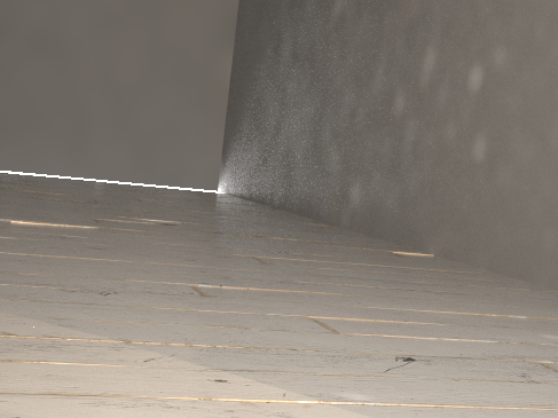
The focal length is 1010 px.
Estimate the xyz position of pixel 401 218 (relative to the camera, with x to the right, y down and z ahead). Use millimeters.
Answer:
(474, 33, 3954)

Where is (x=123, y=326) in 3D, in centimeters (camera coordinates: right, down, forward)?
(-26, 19, 169)

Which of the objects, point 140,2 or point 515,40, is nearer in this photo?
point 515,40

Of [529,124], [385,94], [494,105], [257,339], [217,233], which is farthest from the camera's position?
[385,94]

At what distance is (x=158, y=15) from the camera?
6299 millimetres

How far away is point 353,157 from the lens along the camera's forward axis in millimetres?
4451

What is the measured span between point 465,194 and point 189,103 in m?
3.22

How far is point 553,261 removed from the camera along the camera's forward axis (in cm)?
299

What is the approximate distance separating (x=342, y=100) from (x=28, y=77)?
92.2 inches

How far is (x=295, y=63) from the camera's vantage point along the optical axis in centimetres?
529

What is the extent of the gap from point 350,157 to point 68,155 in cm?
236

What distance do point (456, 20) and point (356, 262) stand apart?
1.09m

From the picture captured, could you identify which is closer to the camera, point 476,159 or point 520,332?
point 520,332

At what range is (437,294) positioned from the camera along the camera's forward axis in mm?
2555

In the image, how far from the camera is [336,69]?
15.5 feet

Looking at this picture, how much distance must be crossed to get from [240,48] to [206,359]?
4.93 metres

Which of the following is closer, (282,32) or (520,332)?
(520,332)

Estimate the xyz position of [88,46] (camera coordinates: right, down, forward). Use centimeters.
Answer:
(-118, -100, 618)

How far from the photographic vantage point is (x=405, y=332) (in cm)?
195

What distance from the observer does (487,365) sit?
67.7 inches

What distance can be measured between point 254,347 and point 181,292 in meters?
0.52

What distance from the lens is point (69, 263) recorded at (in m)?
2.37

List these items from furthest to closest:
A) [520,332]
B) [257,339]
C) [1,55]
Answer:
[1,55]
[520,332]
[257,339]
